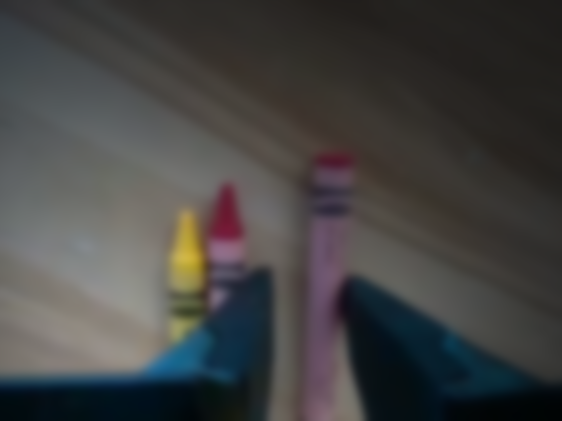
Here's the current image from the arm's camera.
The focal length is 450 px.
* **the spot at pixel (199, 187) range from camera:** 104 millimeters
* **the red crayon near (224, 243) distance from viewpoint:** 101 millimeters
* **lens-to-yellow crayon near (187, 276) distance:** 102 millimeters
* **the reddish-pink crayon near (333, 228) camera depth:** 102 millimeters
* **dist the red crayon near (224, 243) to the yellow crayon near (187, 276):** 12 millimeters
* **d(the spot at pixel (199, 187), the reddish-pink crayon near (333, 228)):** 32 millimeters
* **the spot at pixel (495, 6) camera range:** 97 millimeters
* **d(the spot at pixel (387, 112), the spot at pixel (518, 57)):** 31 millimeters
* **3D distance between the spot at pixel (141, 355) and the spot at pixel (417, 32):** 102 millimeters
